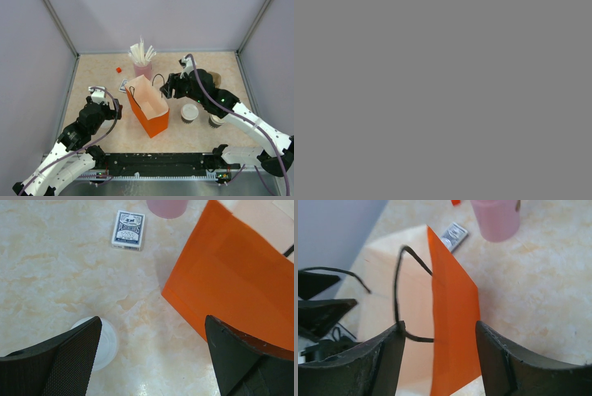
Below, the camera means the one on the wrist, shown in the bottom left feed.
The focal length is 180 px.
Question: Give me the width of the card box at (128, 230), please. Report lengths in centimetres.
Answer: Probably around 6.5 centimetres.

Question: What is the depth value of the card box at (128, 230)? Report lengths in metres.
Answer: Roughly 0.402 metres from the viewpoint.

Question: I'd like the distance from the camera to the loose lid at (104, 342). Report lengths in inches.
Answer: The camera is 12.1 inches from the loose lid at (104, 342).

